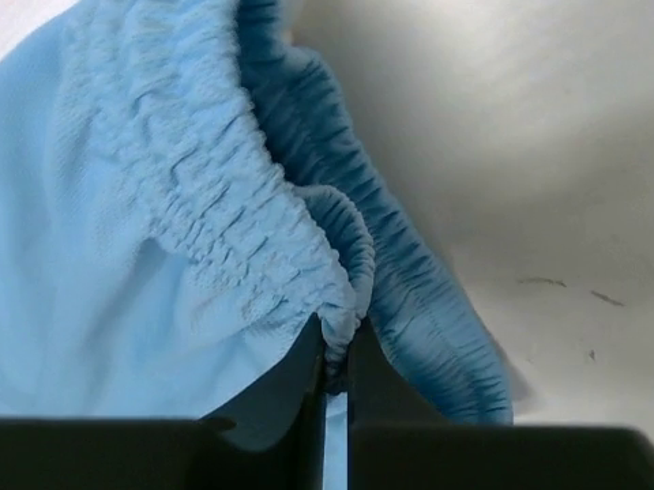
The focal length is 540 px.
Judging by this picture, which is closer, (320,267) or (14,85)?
(320,267)

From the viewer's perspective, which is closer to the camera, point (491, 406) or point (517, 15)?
point (517, 15)

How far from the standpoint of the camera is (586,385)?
0.634 ft

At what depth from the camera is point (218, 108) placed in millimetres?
145

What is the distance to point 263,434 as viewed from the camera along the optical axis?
0.227ft

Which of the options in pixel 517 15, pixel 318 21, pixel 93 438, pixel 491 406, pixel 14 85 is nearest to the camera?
pixel 93 438

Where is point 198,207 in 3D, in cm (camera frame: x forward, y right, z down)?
(16.2, -3.8, -1.1)

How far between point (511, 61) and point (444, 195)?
46mm

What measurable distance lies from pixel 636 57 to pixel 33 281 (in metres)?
0.265

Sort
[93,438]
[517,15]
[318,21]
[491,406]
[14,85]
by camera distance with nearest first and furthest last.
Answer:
[93,438] → [517,15] → [318,21] → [491,406] → [14,85]

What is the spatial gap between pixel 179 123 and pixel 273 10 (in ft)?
0.132

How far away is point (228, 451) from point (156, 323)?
201mm

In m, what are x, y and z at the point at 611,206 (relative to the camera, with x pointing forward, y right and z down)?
(0.154, 0.085, -0.012)

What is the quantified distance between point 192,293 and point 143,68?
3.05 inches

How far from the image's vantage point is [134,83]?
15.6cm

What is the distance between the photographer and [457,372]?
0.593 ft

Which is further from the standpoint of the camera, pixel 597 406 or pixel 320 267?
pixel 597 406

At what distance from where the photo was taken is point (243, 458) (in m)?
0.043

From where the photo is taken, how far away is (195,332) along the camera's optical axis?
0.208 m

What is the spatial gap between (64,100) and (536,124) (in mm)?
152

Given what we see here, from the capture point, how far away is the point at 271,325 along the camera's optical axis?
17.7 centimetres

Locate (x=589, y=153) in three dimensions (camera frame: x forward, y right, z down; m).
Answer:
(0.148, 0.075, -0.026)

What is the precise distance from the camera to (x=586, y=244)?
163 millimetres
